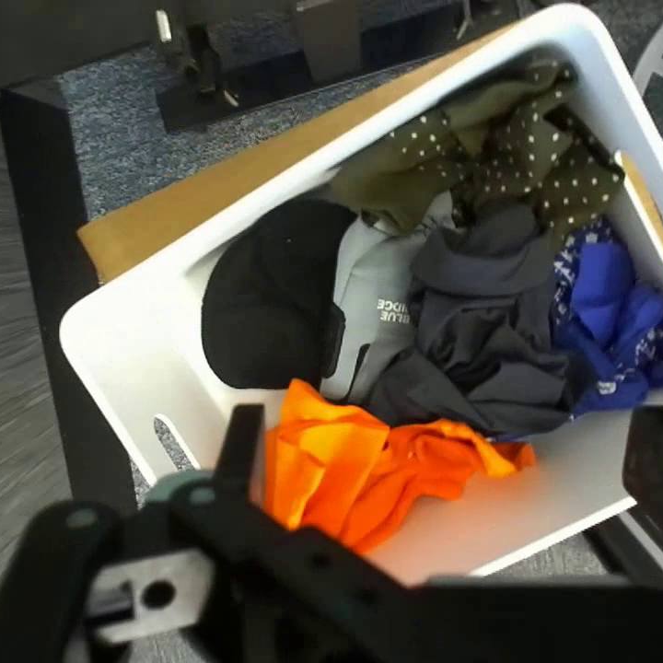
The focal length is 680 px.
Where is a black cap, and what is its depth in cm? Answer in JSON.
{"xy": [273, 296], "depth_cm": 53.4}
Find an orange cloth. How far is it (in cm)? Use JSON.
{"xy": [356, 469], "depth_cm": 52.6}
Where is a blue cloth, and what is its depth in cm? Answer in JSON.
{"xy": [614, 314], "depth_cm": 50.4}
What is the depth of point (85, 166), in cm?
130.2
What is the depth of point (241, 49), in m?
1.169
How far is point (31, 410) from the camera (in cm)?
101.4
